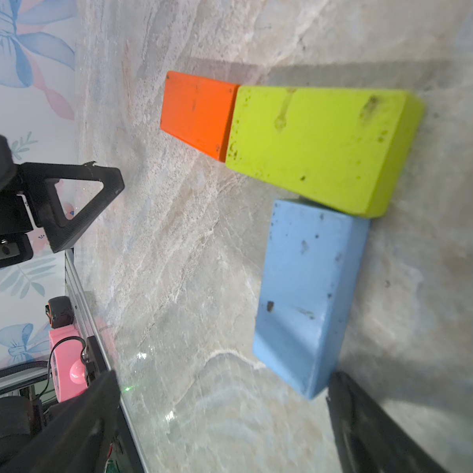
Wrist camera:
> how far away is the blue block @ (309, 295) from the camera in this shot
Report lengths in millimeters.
87 millimeters
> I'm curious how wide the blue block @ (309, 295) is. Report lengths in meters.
0.031 meters
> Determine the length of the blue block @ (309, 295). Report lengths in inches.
2.4 inches
